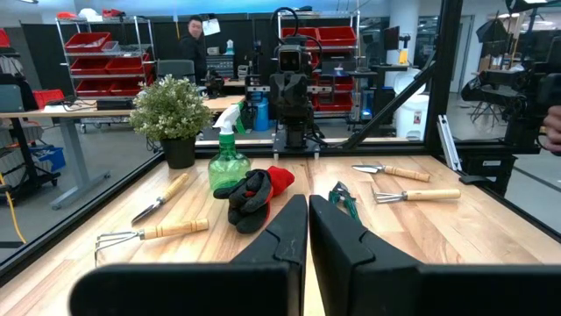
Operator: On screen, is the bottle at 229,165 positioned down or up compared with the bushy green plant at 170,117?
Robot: down
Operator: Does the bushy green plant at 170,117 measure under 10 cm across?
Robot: no
